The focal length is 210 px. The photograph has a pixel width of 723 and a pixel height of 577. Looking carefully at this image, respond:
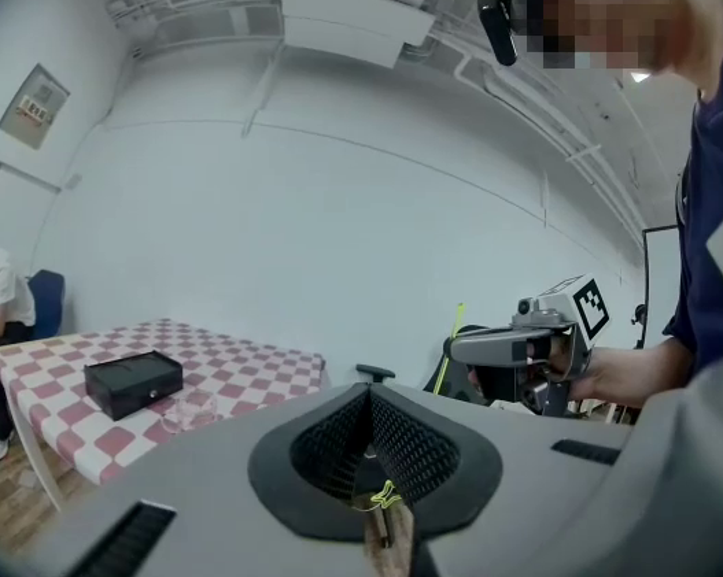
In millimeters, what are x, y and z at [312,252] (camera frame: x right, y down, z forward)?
(-286, -205, 1167)

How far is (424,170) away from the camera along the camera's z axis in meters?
1.287

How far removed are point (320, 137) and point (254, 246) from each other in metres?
0.835

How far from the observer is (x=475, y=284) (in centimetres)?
134.3

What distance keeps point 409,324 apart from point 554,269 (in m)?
1.587

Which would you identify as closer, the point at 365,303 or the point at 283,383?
the point at 283,383

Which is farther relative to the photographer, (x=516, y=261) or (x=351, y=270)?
(x=516, y=261)

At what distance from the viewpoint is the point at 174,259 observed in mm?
1034

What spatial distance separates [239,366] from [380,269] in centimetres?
89.1

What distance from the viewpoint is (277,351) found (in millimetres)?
1065

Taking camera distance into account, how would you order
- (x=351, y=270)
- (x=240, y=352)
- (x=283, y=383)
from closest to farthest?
(x=283, y=383) → (x=240, y=352) → (x=351, y=270)

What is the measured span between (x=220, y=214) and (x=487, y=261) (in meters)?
1.825

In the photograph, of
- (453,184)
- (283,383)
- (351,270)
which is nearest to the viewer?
(283,383)

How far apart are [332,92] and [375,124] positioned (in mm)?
440

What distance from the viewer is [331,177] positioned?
118.6 cm

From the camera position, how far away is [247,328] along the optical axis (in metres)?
1.111

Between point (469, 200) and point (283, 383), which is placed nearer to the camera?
point (283, 383)

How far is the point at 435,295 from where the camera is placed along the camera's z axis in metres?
1.291

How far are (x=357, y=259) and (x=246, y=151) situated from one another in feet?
3.397

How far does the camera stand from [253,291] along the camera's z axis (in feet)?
3.660

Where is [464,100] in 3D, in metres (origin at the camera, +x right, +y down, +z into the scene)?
(0.954, -1.752, 1.379)

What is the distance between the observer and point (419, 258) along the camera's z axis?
127.2 cm

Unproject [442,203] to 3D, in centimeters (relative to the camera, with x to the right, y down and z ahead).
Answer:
(55.9, -58.7, 130.4)
